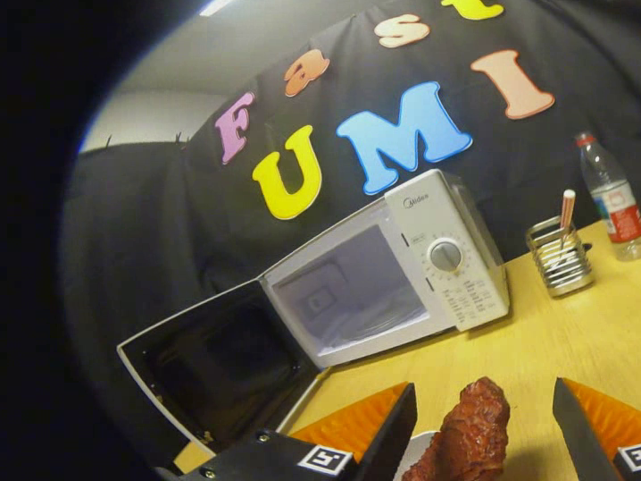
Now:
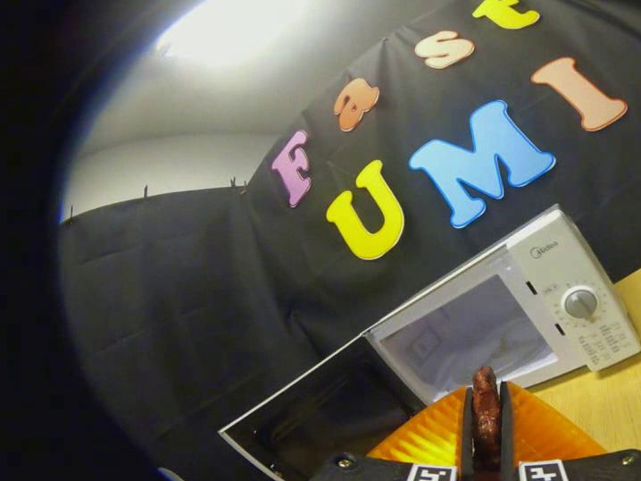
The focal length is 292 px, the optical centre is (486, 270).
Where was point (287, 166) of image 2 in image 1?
[228, 125]
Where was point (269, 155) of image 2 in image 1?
[215, 113]
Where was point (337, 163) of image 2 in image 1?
[274, 125]
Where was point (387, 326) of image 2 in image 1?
[279, 272]
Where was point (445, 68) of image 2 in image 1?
[396, 48]
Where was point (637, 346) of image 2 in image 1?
[504, 309]
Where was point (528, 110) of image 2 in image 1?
[458, 93]
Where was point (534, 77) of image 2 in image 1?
[473, 64]
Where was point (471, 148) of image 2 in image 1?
[396, 122]
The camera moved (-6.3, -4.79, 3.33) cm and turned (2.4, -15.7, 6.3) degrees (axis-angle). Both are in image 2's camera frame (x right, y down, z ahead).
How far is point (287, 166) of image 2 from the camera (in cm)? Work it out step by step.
Same point in image 1: (228, 125)
Lens distortion: too large to triangulate
Estimated depth ≈ 99.1 cm
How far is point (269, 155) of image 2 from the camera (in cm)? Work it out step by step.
Same point in image 1: (215, 113)
Lens distortion: too large to triangulate
Estimated depth ≈ 102.4 cm
